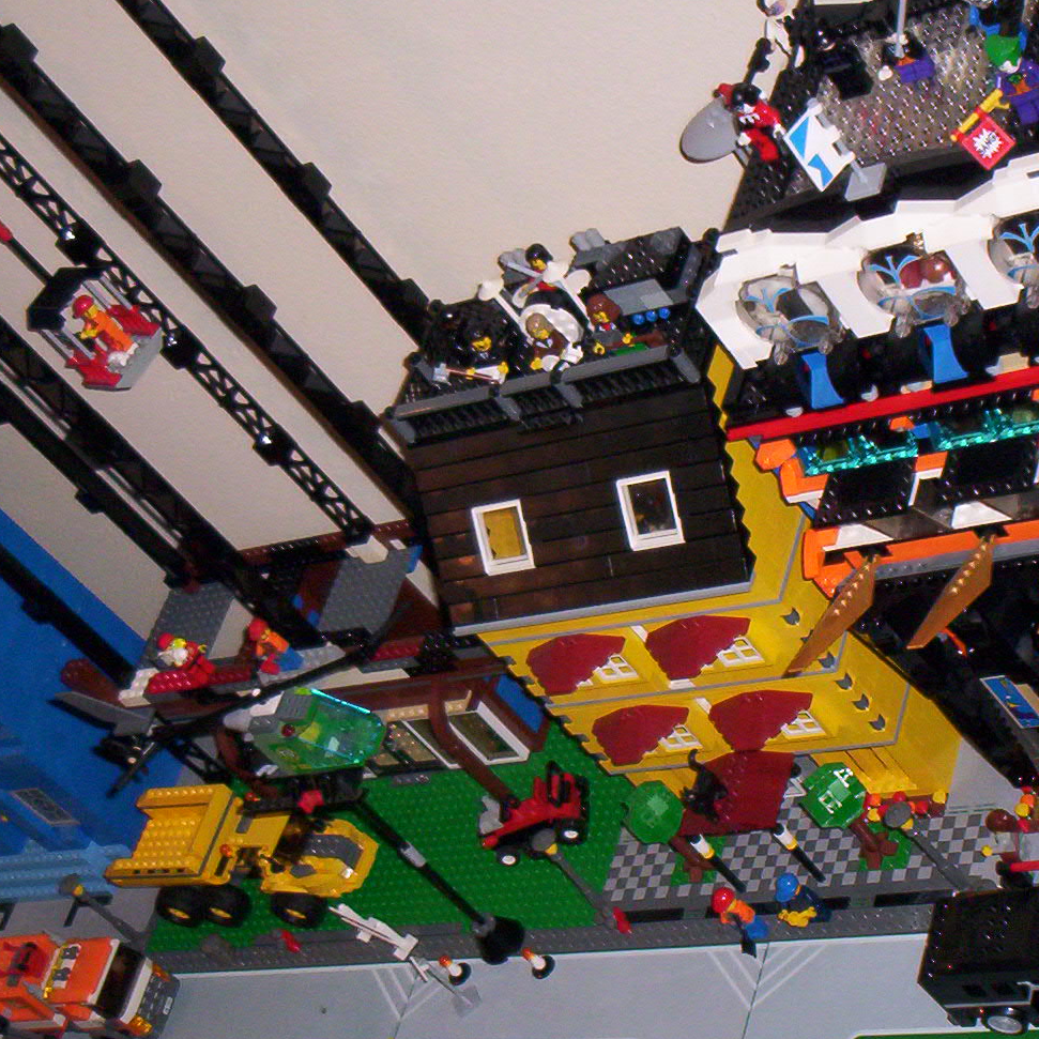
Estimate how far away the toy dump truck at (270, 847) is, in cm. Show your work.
Endpoints: (136, 803), (372, 870)
Real size ≈ 16.5 cm
Size in the image = √((372 - 136)² + (870 - 803)²) = 245 px
Focal length ≈ 2370 px
Distance = focal length × real size / size in the image = 2370 × 16.5 / 245 = 159.6 cm
